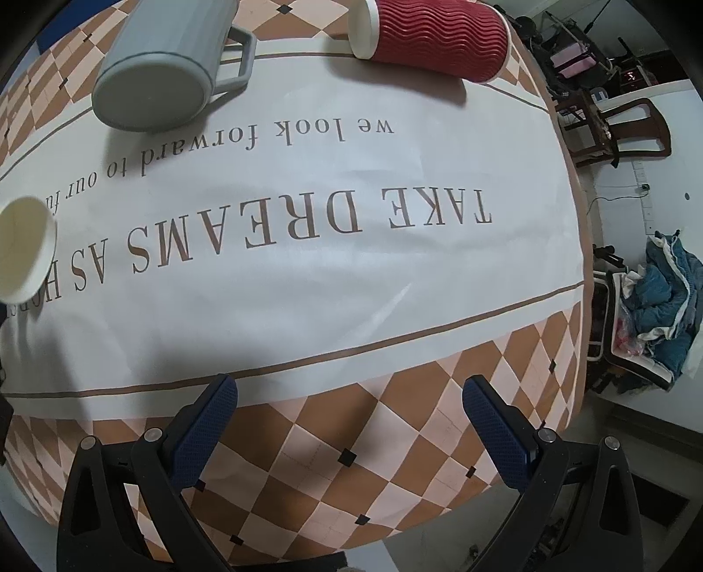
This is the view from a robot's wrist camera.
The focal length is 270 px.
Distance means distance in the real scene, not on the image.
A straight line from pixel (417, 281) to pixel (275, 182) would be 0.107 metres long.
The distance from the camera to pixel (417, 281) is 0.172 metres.
Pixel (275, 182) sits 0.143 metres from the camera.
Pixel (185, 234) is at a depth of 0.131 metres.
Looking through the camera, pixel (231, 261) is about 0.140 metres away.
The camera sees pixel (368, 358) at a depth of 0.167 metres.
